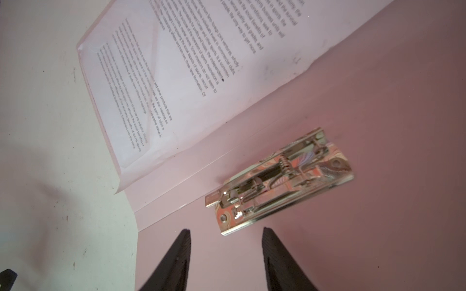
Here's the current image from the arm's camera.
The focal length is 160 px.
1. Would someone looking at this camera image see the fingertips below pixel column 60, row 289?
no
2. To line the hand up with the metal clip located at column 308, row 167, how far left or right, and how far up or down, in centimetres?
right by 5.8 / up by 2.5
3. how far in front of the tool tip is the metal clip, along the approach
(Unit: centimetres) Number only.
3.1
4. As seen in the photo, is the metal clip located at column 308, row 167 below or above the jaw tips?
above
